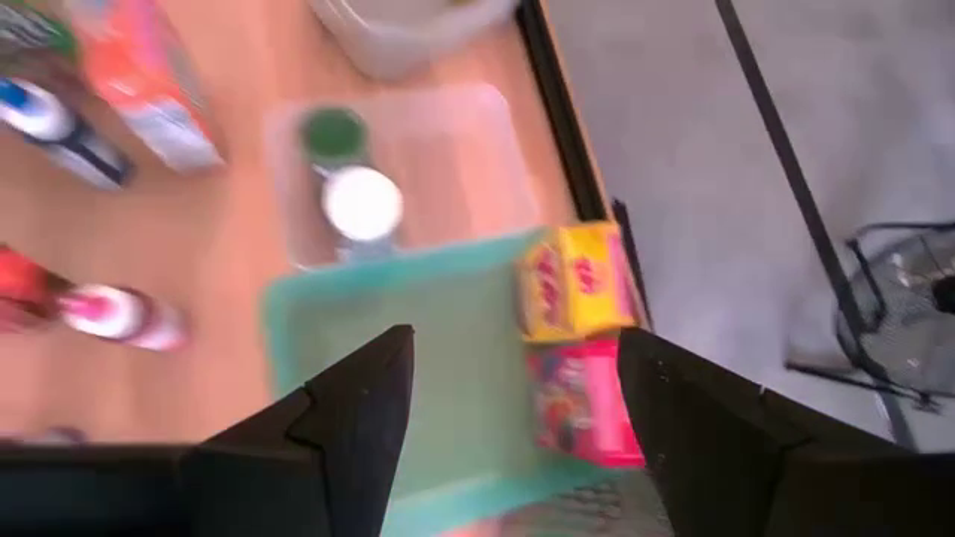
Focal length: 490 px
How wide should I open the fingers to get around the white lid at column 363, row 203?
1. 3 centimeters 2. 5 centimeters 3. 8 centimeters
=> 2. 5 centimeters
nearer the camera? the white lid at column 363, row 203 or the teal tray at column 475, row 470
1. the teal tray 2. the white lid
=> 2. the white lid
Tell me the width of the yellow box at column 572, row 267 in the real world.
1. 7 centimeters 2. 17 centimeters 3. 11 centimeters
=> 1. 7 centimeters
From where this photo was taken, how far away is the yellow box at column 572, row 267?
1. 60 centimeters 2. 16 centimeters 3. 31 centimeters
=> 3. 31 centimeters
